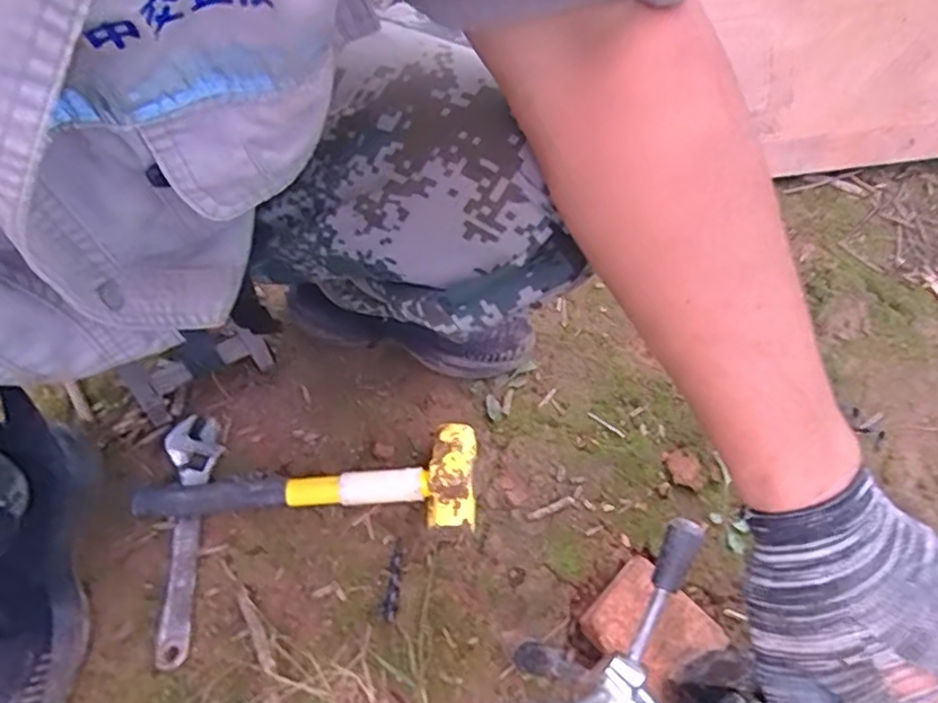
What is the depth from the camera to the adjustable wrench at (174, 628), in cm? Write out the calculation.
Edges: (195, 414), (183, 663)
Physical size parallel to the image plane ~ 24.3 cm
Apparent size = sqrt((195 - 183)**2 + (663 - 414)**2) = 249 px
Focal length ~ 640 px
Distance = focal length * physical size / apparent size = 640 * 24.3 / 249 = 62.5 cm
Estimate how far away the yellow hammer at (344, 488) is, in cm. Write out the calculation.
Edges: (134, 493), (476, 506)
Physical size parallel to the image plane ~ 34.0 cm
Apparent size = sqrt((476 - 134)**2 + (506 - 493)**2) = 342 px
Distance = focal length * physical size / apparent size = 640 * 34.0 / 342 = 63.6 cm
